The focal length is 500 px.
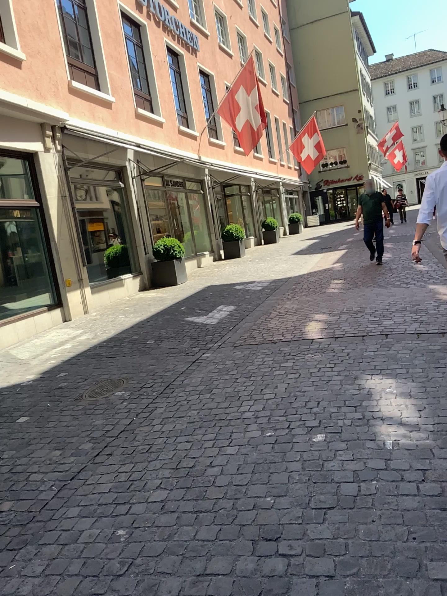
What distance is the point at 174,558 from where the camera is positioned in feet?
6.54

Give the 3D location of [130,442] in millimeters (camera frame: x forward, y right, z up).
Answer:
(3217, -607, -944)

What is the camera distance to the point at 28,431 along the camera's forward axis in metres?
3.70

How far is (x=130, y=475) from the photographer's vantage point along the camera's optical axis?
2771mm

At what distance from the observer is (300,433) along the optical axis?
2922 millimetres

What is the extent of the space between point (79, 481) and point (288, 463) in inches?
46.6

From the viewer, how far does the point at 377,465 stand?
244 cm

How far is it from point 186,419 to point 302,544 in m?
1.62

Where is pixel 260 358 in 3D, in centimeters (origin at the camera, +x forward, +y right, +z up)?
(463, 34, -58)

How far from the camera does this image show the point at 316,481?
2367mm

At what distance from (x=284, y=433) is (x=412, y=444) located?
0.72 metres

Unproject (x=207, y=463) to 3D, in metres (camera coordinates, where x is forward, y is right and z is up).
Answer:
(2.75, -0.09, -0.92)

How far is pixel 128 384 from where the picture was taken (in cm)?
447

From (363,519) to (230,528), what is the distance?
55 centimetres

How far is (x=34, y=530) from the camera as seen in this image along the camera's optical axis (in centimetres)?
240

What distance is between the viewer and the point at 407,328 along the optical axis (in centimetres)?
491
